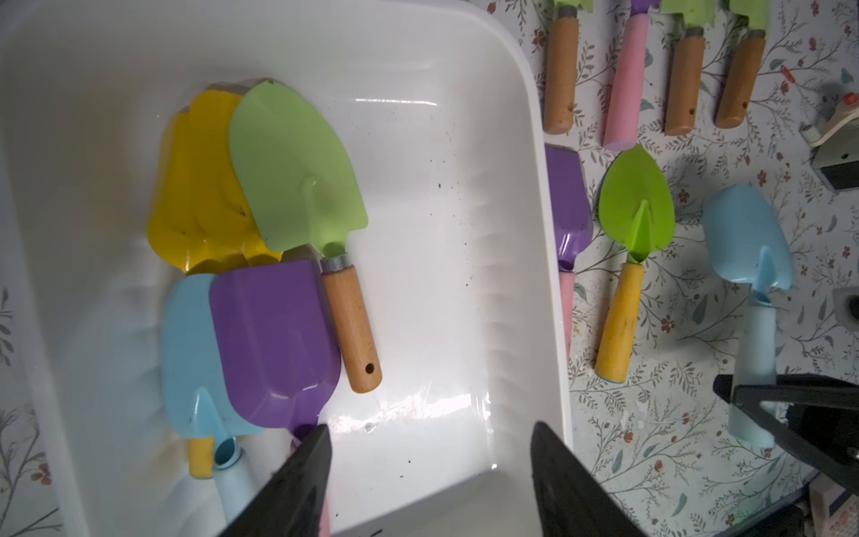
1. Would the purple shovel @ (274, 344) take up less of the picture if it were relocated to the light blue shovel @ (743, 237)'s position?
yes
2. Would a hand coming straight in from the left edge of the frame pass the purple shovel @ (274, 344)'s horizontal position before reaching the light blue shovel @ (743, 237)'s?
yes
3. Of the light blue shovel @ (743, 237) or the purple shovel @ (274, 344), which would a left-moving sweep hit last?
the purple shovel
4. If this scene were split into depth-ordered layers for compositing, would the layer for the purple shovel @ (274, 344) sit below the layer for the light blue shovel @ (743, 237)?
no
